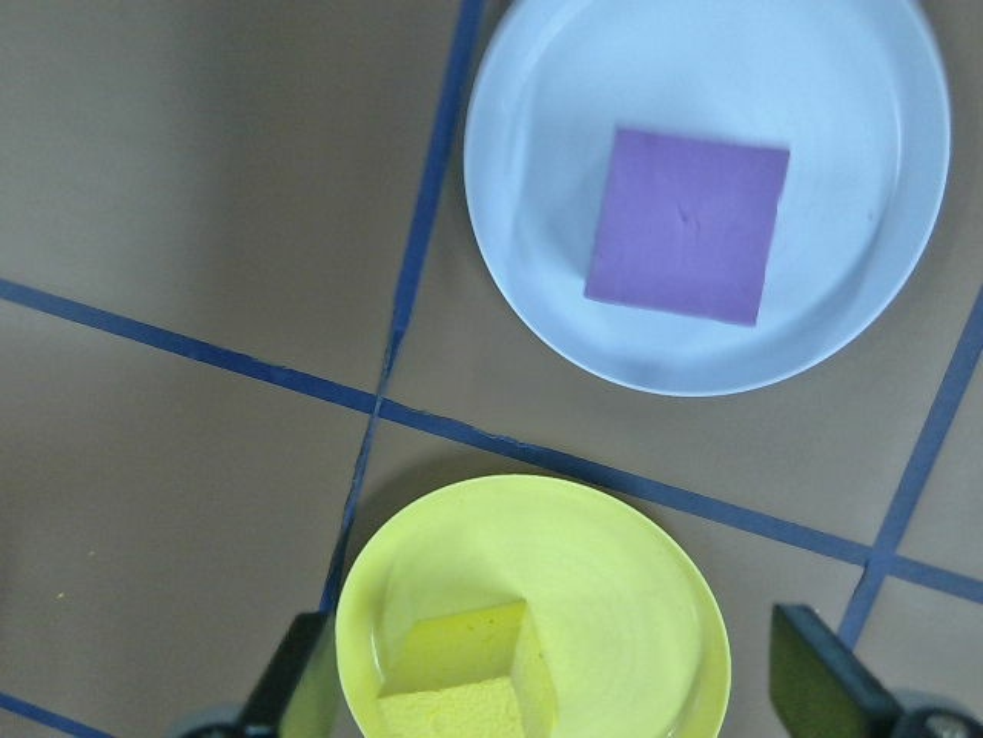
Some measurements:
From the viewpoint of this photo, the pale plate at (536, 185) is 31.1 cm away.
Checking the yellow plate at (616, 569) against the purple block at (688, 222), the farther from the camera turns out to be the yellow plate.
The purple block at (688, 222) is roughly 6.8 cm across.
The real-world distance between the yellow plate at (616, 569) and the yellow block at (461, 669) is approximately 8.6 cm.
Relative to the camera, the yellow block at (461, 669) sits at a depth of 31.3 cm.
